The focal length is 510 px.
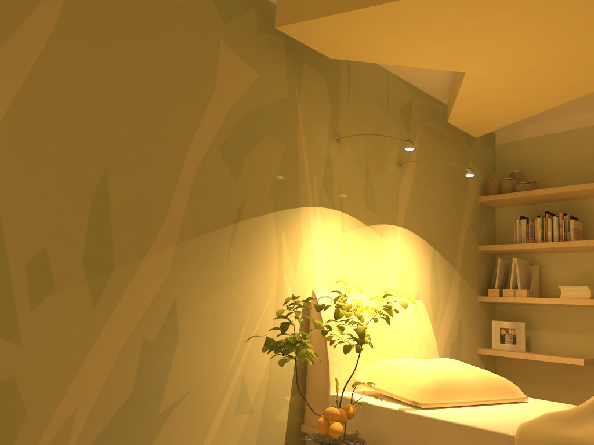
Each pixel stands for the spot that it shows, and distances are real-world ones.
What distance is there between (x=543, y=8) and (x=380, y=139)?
4.14 ft

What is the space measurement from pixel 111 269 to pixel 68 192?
1.11ft

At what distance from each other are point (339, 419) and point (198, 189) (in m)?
1.17

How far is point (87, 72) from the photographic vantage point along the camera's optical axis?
2.04 metres

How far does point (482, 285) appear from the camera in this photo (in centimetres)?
410

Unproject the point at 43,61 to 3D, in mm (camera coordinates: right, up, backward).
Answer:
(-950, 606, -1929)

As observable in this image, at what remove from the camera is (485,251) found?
4130 mm

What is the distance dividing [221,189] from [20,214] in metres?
0.88

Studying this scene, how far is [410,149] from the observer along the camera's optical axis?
2.67 metres

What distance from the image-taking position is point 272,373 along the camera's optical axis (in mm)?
2563

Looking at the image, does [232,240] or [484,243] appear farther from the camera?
[484,243]

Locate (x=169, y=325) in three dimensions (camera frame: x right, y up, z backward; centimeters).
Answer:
(-55, -44, -220)

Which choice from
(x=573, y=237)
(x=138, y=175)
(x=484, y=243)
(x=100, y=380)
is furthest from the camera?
(x=484, y=243)

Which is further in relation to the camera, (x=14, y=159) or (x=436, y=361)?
(x=436, y=361)

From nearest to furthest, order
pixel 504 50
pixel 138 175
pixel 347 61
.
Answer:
pixel 138 175, pixel 504 50, pixel 347 61

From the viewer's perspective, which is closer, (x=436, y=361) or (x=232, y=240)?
(x=232, y=240)

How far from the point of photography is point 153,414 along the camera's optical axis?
212 centimetres

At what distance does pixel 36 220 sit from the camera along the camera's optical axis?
1869 millimetres

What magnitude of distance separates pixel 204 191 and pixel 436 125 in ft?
7.00

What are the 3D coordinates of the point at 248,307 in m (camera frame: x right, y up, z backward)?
(-0.23, -0.41, -2.49)

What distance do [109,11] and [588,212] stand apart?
3.49 m

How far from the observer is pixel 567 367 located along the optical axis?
148 inches

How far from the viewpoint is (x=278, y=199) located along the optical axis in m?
2.68
